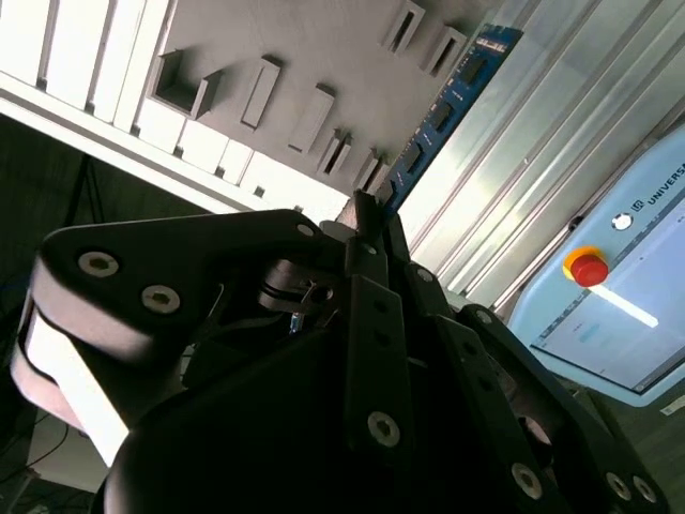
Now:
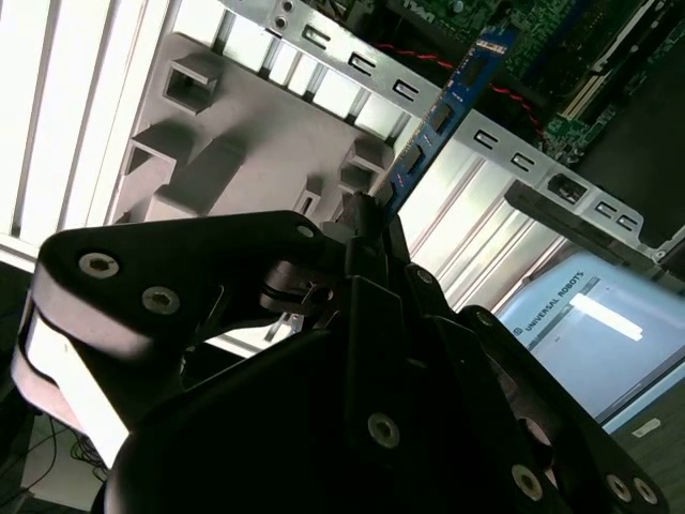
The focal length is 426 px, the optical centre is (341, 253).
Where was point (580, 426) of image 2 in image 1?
on the gripper
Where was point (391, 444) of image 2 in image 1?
on the gripper
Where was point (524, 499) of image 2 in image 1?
on the gripper
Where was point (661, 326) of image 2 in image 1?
out of view
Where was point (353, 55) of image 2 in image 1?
out of view
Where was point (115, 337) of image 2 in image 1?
on the gripper
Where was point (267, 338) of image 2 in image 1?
hidden
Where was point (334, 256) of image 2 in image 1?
on the gripper
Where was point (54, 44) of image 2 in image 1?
out of view
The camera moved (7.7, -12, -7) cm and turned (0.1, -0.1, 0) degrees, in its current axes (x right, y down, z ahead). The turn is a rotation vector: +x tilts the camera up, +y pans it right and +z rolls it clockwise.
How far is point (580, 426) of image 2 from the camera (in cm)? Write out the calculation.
Match in image 1: it moves with the camera, so can't triangulate
Depth ≈ 9.5 cm
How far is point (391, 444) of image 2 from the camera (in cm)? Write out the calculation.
Match in image 1: it moves with the camera, so can't triangulate
Depth ≈ 6.6 cm
